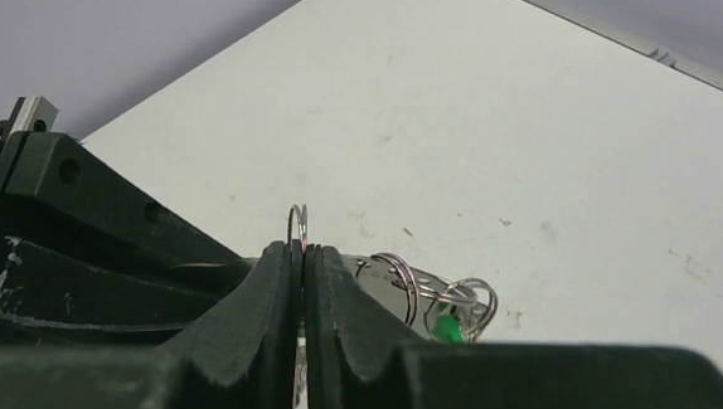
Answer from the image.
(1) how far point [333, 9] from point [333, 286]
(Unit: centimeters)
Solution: 72.2 cm
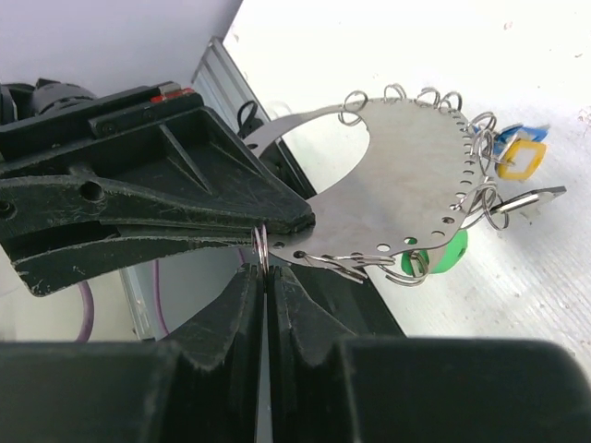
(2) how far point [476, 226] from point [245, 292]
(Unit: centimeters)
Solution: 28.7 cm
